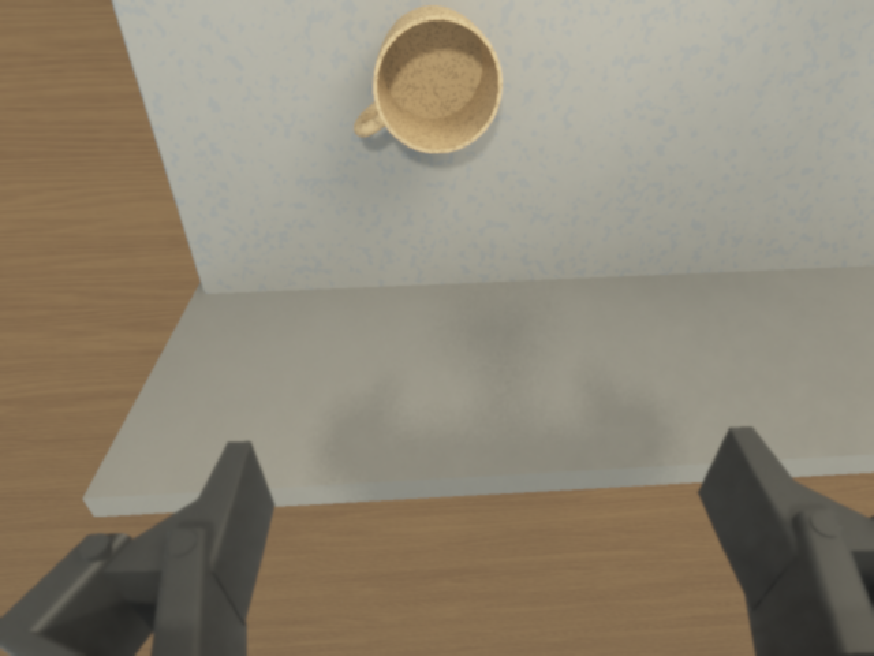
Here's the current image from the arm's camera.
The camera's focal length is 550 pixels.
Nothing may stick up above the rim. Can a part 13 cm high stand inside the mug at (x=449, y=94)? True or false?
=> False
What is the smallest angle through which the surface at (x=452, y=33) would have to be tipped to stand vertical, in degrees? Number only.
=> 90
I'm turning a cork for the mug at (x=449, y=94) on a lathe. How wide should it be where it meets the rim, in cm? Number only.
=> 8
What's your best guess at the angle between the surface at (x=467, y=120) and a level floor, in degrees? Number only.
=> 88
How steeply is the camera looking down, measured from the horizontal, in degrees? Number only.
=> 53
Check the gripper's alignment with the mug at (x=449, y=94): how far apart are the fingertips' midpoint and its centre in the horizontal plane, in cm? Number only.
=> 1
